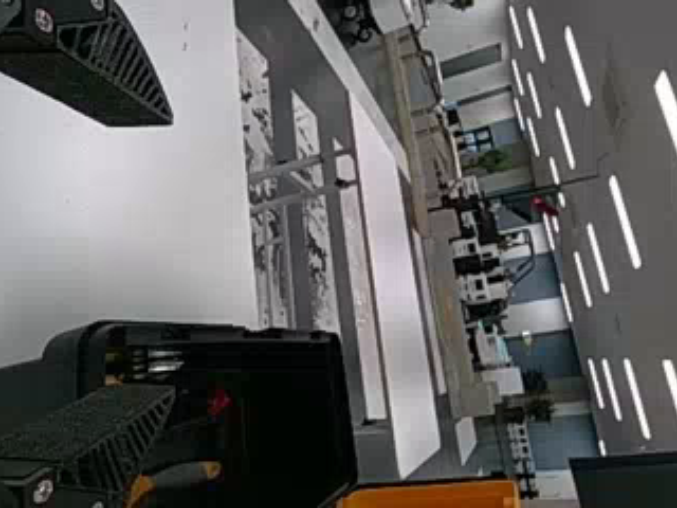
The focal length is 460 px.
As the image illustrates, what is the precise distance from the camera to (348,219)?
360.9 centimetres

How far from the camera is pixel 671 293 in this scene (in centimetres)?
469.1

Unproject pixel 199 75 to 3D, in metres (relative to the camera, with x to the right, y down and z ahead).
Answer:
(-0.204, -0.263, 0.674)

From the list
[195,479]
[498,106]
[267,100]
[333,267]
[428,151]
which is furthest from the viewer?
[498,106]

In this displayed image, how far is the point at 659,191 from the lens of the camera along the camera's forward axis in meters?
4.485

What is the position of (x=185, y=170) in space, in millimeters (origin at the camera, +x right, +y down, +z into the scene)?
(-198, -108, 594)

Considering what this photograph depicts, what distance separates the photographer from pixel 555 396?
10.056m

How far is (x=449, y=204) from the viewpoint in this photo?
6.905m

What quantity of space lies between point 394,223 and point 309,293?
1.065 meters

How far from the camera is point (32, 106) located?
15.97 inches

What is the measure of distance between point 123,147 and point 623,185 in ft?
20.231

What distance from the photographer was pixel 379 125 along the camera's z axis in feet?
17.917

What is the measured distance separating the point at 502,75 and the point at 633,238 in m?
4.255

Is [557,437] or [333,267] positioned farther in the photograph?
[557,437]

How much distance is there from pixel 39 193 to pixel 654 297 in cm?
617.5

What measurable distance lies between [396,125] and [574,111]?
102.61 inches

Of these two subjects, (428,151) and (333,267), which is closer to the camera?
(333,267)

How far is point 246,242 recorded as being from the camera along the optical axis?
27.33 inches

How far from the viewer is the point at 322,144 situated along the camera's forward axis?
11.161 feet

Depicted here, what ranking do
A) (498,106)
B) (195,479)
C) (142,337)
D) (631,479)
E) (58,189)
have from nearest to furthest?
(142,337) < (58,189) < (195,479) < (631,479) < (498,106)

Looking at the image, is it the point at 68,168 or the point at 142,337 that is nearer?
the point at 142,337

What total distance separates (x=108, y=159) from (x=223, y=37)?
391 millimetres

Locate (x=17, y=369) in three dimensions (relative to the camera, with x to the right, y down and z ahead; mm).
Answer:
(-195, 70, 279)
